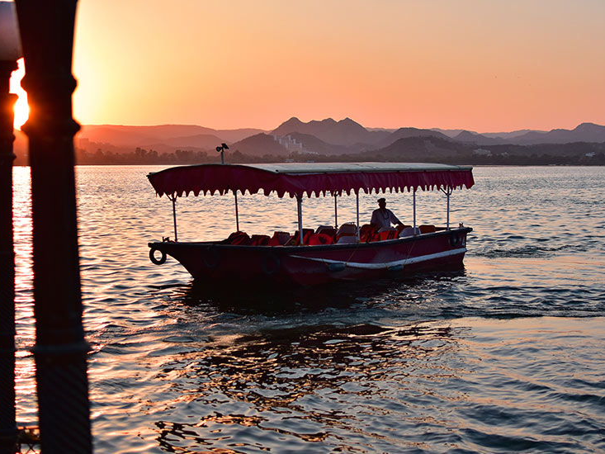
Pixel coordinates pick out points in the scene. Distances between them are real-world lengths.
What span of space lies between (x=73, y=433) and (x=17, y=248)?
1297 inches

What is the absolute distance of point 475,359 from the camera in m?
12.6

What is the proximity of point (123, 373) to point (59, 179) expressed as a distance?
371 inches

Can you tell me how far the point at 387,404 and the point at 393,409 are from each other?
198mm

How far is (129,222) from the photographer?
5056 cm

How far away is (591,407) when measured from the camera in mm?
10260

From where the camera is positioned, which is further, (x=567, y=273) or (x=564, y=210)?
(x=564, y=210)

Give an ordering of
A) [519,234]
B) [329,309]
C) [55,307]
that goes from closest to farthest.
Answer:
[55,307], [329,309], [519,234]

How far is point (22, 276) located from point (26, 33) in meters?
22.3

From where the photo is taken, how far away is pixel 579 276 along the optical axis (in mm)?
22518

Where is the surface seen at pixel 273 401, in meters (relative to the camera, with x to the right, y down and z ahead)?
(-0.41, 2.51, 10.33)

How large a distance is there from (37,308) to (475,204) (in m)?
76.3

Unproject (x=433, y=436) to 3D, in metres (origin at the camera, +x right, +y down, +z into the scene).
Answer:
(1.66, 2.65, 9.09)

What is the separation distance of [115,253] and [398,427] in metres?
23.1

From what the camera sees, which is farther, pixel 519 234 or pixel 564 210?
pixel 564 210

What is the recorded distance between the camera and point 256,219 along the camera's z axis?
2207 inches

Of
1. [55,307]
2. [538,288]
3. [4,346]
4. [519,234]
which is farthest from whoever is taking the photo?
[519,234]

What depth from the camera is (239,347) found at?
13311 millimetres

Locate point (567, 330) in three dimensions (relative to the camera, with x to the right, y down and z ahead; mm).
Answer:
(5472, 2139, 14823)

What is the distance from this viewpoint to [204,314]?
16246mm

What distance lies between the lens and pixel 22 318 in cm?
1614

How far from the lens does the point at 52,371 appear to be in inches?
113

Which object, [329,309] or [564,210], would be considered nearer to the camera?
[329,309]
